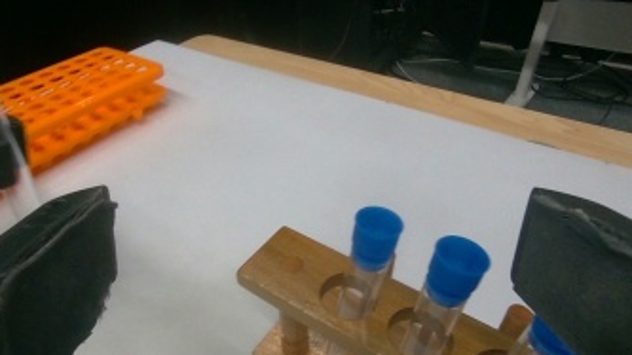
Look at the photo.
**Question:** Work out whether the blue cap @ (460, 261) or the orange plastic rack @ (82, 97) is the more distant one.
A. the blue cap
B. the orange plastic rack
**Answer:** B. the orange plastic rack

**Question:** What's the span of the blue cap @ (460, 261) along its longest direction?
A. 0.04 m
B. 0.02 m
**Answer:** B. 0.02 m

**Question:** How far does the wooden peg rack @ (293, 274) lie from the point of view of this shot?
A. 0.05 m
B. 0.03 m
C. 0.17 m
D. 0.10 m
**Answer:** C. 0.17 m

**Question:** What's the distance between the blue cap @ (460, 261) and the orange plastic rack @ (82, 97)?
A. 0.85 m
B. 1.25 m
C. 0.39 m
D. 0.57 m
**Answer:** C. 0.39 m

